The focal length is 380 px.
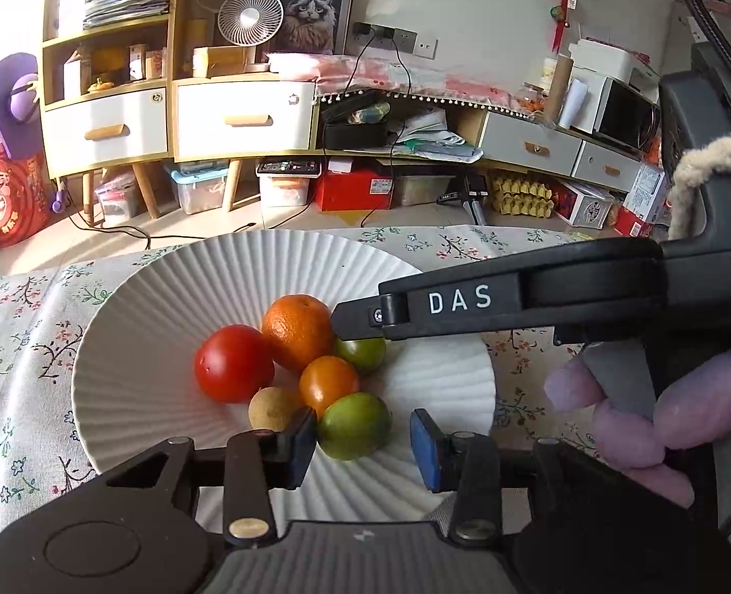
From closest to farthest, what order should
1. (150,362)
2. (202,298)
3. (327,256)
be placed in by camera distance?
(150,362) → (202,298) → (327,256)

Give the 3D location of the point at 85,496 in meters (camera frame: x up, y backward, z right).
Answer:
(-0.039, -0.054, -0.057)

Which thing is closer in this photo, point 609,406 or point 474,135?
point 609,406

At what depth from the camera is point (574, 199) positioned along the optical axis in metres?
1.36

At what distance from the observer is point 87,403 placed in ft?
0.42

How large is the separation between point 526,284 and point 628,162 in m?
1.77

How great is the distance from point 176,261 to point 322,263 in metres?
0.09

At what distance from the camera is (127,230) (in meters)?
0.91

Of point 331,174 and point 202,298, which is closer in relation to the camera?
point 202,298

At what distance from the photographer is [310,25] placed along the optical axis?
0.96 meters

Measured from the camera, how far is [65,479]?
4.99 inches

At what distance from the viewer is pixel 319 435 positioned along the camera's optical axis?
144mm

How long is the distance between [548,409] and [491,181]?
120.3cm

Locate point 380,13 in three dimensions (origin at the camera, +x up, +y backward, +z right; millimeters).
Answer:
(943, -1012, 50)

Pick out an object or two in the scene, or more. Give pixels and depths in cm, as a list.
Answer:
- tan round fruit (273, 409): 15.8 cm
- red tomato (234, 363): 16.6 cm
- white ribbed plate (179, 307): 20.2 cm

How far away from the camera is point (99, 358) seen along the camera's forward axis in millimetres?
150

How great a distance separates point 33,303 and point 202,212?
875 millimetres

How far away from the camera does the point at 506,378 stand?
0.23 metres
